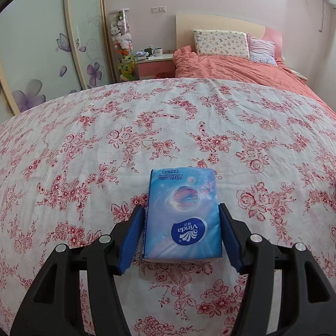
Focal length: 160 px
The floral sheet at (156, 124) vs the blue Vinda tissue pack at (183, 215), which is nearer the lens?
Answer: The nearer one is the blue Vinda tissue pack.
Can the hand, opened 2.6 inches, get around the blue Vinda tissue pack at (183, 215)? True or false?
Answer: true
